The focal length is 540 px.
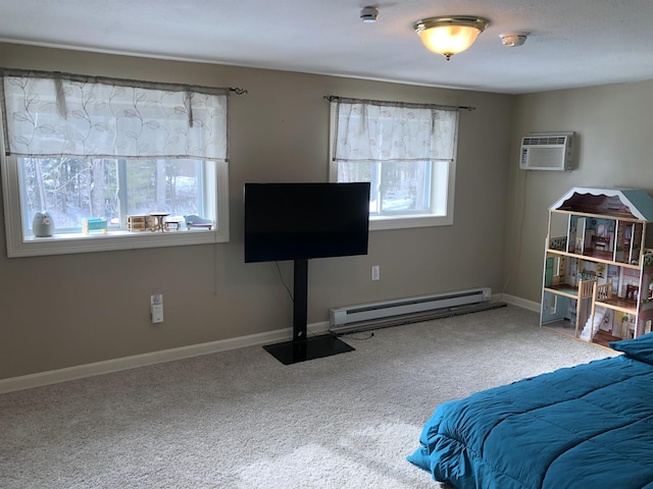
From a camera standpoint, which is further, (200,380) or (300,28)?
(200,380)

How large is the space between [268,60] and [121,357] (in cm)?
233

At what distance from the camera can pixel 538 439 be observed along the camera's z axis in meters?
2.12

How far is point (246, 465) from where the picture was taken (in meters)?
2.68

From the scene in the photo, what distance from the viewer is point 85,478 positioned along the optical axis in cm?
255

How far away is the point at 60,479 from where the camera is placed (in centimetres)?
254

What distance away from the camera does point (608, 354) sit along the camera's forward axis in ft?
14.0

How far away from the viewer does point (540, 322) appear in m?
4.92

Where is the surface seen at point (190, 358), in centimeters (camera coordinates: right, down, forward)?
(-102, 85, 404)

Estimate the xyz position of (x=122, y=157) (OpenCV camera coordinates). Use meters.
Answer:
(-1.37, -0.59, 3.62)

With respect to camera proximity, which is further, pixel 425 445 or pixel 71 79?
pixel 71 79

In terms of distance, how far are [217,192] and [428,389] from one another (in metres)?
2.06

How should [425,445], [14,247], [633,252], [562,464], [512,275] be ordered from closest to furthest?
[562,464]
[425,445]
[14,247]
[633,252]
[512,275]

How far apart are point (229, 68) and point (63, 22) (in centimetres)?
136

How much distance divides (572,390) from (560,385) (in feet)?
0.21

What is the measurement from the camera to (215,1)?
7.53 ft

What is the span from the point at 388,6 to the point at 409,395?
7.67 feet

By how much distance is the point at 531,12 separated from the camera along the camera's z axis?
94.7 inches

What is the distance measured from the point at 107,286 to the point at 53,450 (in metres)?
1.22

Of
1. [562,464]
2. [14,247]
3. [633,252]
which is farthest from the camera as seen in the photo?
[633,252]

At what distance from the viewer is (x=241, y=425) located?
3066 millimetres

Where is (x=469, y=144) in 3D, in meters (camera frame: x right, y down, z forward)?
(1.40, -0.98, 5.25)

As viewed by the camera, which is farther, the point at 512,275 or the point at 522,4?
the point at 512,275
